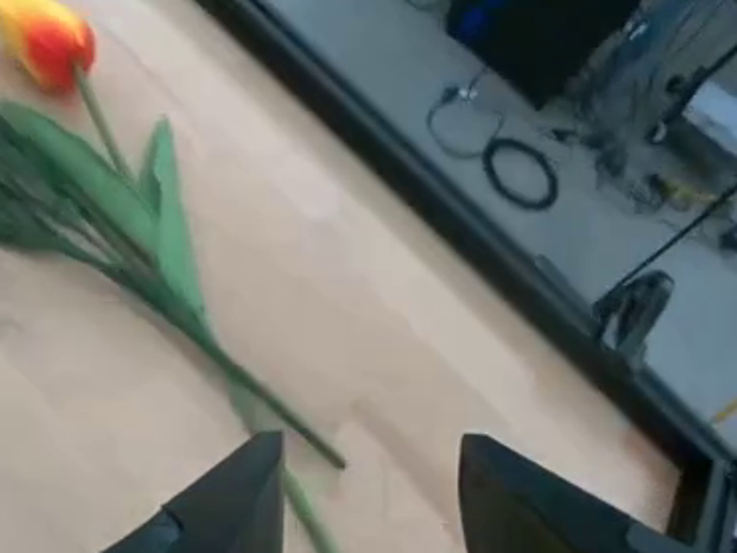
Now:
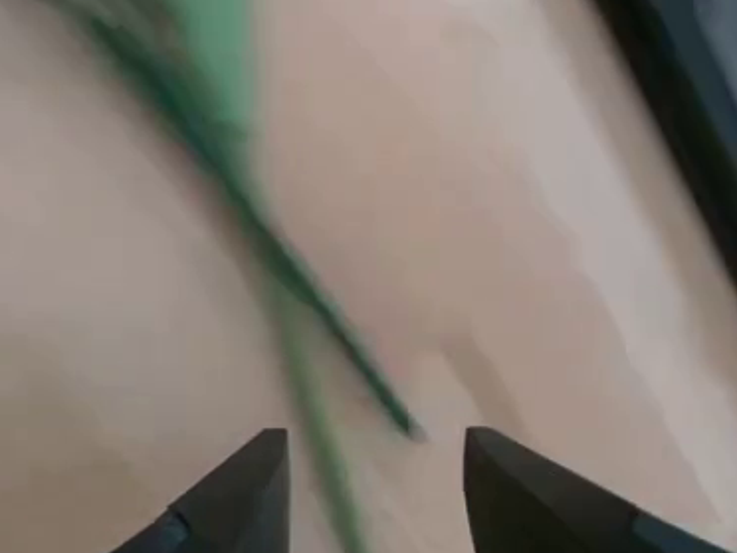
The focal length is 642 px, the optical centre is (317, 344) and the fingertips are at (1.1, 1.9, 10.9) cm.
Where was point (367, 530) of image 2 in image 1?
[331, 538]
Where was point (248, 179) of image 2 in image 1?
[209, 335]
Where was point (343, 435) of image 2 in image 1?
[297, 475]
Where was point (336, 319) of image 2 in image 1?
[282, 408]
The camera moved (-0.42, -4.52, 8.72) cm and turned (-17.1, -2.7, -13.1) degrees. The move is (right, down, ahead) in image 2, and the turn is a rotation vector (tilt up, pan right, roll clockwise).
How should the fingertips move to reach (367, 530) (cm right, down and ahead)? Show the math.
Same point in image 1: (331, 538)
Lens distortion: small
With the camera's turn undone = (331, 538) rotated by (17.1, 2.7, 13.1) degrees = (339, 344)
Shift in y = 344 - 530 = -186 px
Pixels from centre = 344 - 344 = 0 px
Depth = (focal length · move down - pixels from centre · move ahead) / shift = (642 · (-4.52) - 0 · 8.72) / (-186) = (-2901.84 - 0) / (-186) = -2901.84 / (-186) = 15.6 cm
Right of the camera = (x - centre x) · depth / focal length = (367 - 317) · 15.6 / 642 = 1.2 cm
Down from the camera = (y - centre y) · depth / focal length = (530 - 344) · 15.6 / 642 = 4.5 cm
From the fingertips = (right, down, depth) - fingertips = (1.2, 4.5, 15.6) - (1.1, 1.9, 10.9) = (0.1, 2.6, 4.7) cm
Between the fingers? no
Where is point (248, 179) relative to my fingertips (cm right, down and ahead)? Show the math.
Same point in image 1: (209, 335)
Lens distortion: small
With the camera's turn undone = (209, 335) rotated by (17.1, 2.7, 13.1) degrees = (262, 116)
Shift in y = 116 - 179 = -63 px
Pixels from centre = 116 - 344 = -228 px
Depth = (focal length · move down - pixels from centre · move ahead) / shift = (642 · (-4.52) - (-228) · 8.72) / (-63) = (-2901.84 - (-1988.16)) / (-63) = -913.68 / (-63) = 14.5 cm
Right of the camera = (x - centre x) · depth / focal length = (248 - 317) · 14.5 / 642 = -1.6 cm
Down from the camera = (y - centre y) · depth / focal length = (179 - 344) · 14.5 / 642 = -3.7 cm
From the fingertips = (right, down, depth) - fingertips = (-1.6, -3.7, 14.5) - (1.1, 1.9, 10.9) = (-2.7, -5.6, 3.6) cm
Between the fingers? no
